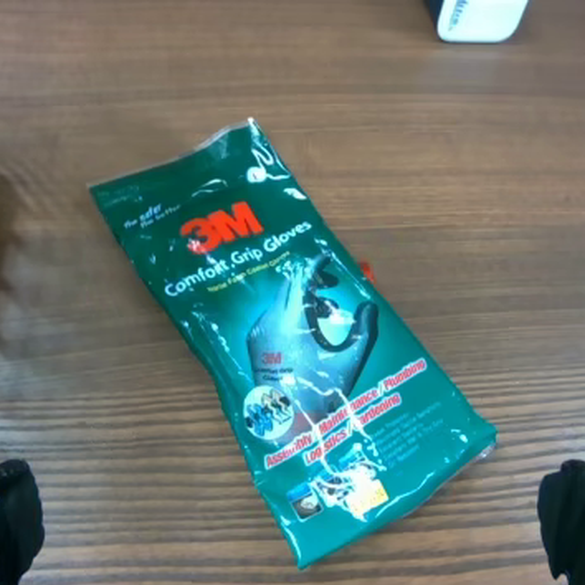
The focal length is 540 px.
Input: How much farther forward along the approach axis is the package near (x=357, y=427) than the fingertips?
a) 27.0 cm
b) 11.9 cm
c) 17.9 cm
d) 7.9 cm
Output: c
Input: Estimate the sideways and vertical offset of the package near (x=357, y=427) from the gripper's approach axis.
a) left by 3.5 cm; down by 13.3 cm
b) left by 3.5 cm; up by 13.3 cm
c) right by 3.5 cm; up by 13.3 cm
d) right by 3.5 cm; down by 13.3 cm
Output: d
